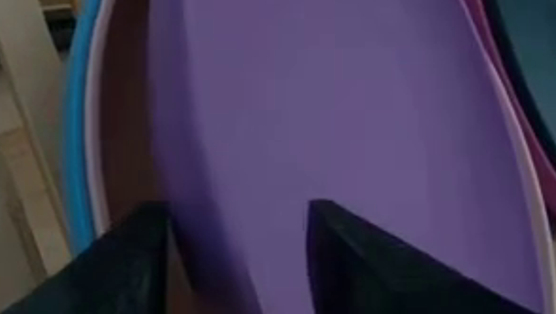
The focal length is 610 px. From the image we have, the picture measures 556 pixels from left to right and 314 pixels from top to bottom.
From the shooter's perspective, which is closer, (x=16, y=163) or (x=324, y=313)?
(x=324, y=313)

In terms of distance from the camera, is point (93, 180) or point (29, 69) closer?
point (93, 180)

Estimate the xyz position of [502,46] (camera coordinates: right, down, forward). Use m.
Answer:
(0.095, -0.048, 0.278)

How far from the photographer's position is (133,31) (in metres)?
0.13

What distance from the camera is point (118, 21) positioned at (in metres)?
0.13

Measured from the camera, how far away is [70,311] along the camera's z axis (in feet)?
0.21

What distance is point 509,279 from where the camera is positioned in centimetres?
22.1

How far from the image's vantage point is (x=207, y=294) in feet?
0.34

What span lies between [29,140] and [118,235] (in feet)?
0.23

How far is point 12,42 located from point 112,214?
0.06m

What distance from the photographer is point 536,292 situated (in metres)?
0.22

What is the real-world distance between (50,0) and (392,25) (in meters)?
0.12

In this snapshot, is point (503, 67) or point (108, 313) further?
point (503, 67)

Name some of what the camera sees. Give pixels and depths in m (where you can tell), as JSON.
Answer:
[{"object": "blue plate", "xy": [74, 137], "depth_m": 0.109}, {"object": "peach plate", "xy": [118, 167]}]

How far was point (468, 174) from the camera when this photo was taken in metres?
0.23

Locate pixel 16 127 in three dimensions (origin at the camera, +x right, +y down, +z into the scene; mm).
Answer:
(-65, -7, 145)

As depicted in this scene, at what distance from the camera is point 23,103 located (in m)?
0.14

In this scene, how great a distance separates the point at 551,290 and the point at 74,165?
0.17 meters
